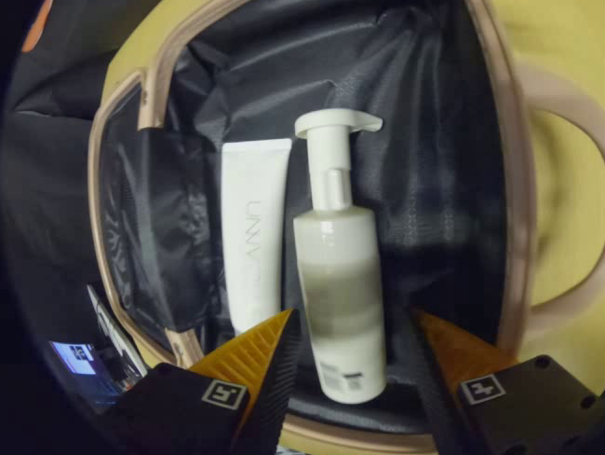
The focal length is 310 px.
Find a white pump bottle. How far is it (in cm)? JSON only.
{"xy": [335, 227], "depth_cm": 12.9}
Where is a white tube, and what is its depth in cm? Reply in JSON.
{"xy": [261, 295], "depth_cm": 18.0}
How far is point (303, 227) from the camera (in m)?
0.135
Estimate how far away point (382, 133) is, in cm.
16.3
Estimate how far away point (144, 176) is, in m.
0.187
